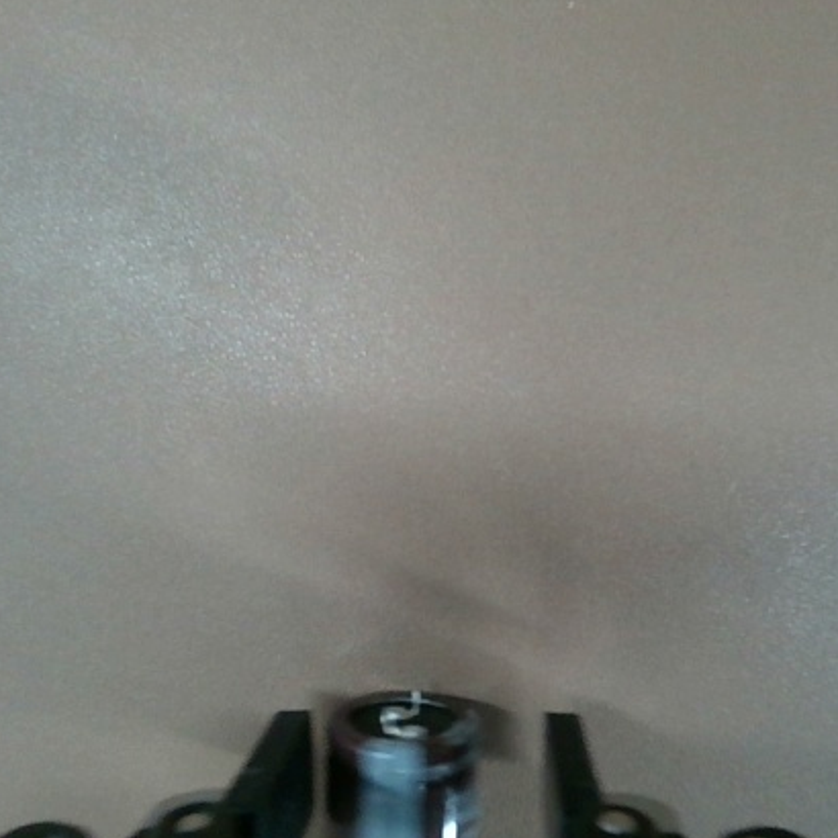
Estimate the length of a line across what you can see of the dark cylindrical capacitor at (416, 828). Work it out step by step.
Actual size ≈ 2.7 cm
Edge pixels: (331, 827), (476, 829)
Size in pixels = √((476 - 331)² + (829 - 827)²) = 145 px
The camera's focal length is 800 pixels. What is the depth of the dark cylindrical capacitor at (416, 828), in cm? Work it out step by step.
Distance from the camera = focal length · actual size / size in pixels = 800 · 2.7 / 145 = 14.9 cm
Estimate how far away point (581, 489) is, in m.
0.166
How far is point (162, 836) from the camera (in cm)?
11.3
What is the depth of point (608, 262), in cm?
16.1
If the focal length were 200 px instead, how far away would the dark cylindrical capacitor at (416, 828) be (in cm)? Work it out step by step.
Distance from the camera = focal length · actual size / size in pixels = 200 · 2.7 / 145 = 3.7 cm
